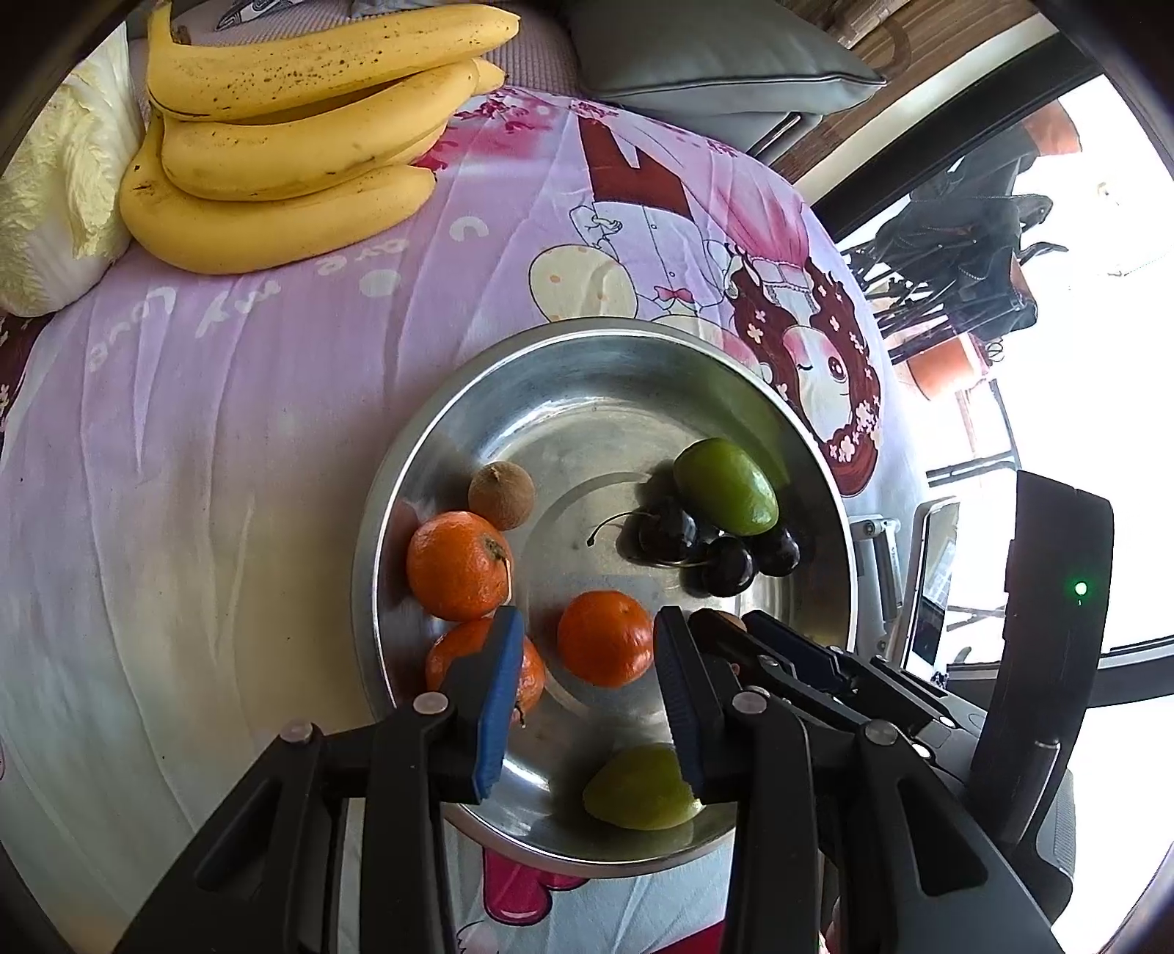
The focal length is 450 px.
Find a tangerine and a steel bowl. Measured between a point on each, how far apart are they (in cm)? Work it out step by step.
Tangerine: at (458, 561), depth ≈ 13.4 cm
Steel bowl: at (588, 402), depth ≈ 19.4 cm
Offset across the image ≈ 7.4 cm
Depth offset = 19.4 − 13.4 = 6.0 cm
Distance = √(offset across the image² + depth offset²) = √(7.4² + 6.0²) = 9.5 cm
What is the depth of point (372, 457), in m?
0.154
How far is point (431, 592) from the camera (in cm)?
13.2
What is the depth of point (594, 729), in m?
0.170
